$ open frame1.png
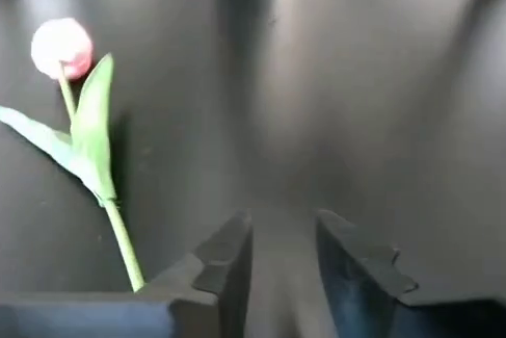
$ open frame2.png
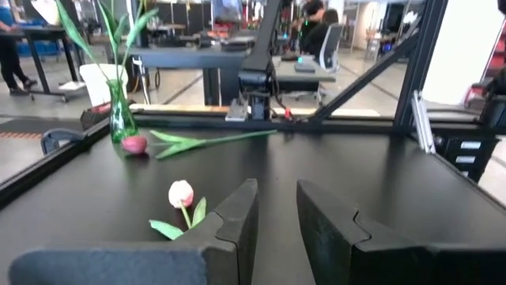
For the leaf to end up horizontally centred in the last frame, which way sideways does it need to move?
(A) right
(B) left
(A)
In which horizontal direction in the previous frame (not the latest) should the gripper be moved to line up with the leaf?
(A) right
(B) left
(B)
